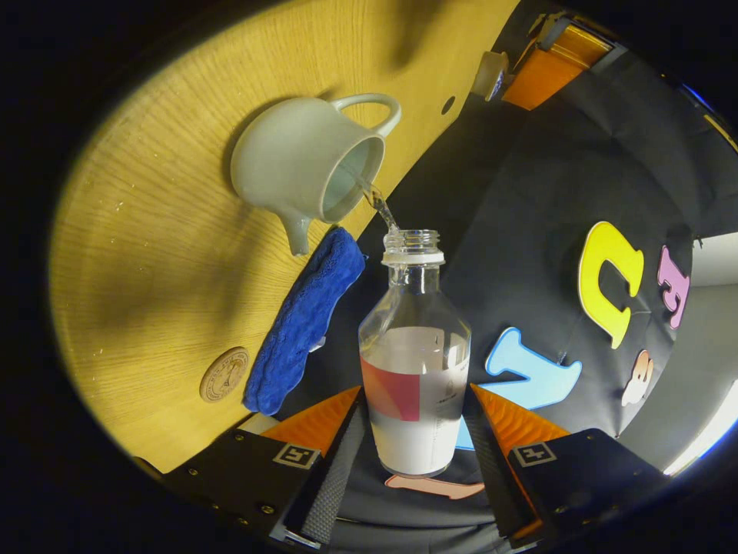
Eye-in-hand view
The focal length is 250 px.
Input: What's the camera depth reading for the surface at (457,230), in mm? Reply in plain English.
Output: The depth of the surface at (457,230) is 437mm.
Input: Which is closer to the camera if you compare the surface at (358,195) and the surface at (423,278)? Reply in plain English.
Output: From the camera's viewpoint, the closer of the surface at (358,195) and the surface at (423,278) is the surface at (423,278).
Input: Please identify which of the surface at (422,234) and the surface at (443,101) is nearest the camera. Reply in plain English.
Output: Comparing how far the surface at (422,234) and the surface at (443,101) are from the camera, the nearer is the surface at (422,234).
